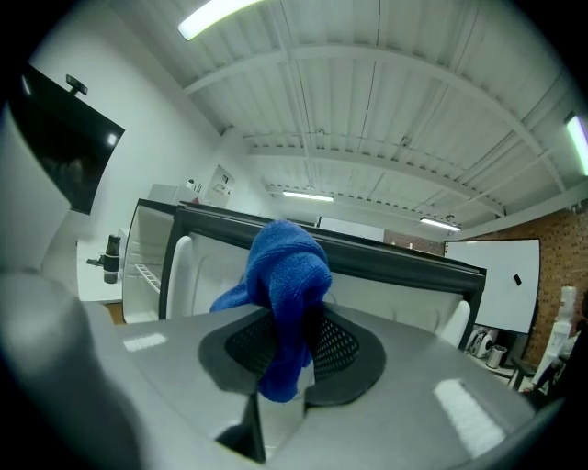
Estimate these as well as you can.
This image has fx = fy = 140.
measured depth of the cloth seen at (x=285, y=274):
8.1 cm
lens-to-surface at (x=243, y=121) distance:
181.5 cm
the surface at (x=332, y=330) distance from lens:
7.2 cm
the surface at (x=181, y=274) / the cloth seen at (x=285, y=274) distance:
13.9 cm
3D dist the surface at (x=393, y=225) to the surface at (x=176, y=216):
415.6 cm
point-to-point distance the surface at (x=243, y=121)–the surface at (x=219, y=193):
123.6 cm
